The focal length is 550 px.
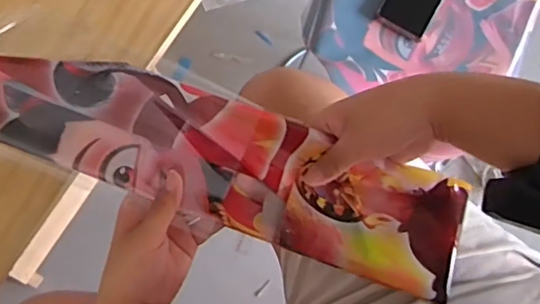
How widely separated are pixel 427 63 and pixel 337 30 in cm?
13.8

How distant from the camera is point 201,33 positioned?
1262 millimetres

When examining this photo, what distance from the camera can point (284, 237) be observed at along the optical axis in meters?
0.482

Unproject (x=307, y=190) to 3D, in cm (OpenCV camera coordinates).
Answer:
(3.3, 3.5, 50.3)

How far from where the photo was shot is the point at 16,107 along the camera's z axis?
461 millimetres

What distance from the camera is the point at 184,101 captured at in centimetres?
45.7

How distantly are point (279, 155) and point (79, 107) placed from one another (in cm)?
17.9

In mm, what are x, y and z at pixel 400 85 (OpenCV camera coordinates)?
(107, -55, 474)

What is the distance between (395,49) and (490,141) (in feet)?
1.249

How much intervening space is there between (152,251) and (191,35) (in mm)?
869

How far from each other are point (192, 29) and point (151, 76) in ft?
2.775

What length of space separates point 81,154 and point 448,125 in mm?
311

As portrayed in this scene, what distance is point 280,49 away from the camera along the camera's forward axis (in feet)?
4.129

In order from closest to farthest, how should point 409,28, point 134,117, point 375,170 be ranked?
point 134,117 → point 375,170 → point 409,28

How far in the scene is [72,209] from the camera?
3.505ft

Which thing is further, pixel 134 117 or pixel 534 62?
pixel 534 62

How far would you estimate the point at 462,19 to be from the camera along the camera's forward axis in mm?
856

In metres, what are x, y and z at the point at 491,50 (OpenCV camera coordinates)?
(0.318, -0.147, 0.840)

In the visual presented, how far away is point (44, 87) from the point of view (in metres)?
0.445

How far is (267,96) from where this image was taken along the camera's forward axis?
2.093 feet

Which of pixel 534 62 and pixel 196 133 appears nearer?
pixel 196 133

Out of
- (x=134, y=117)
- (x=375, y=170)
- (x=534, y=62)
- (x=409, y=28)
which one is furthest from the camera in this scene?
(x=534, y=62)
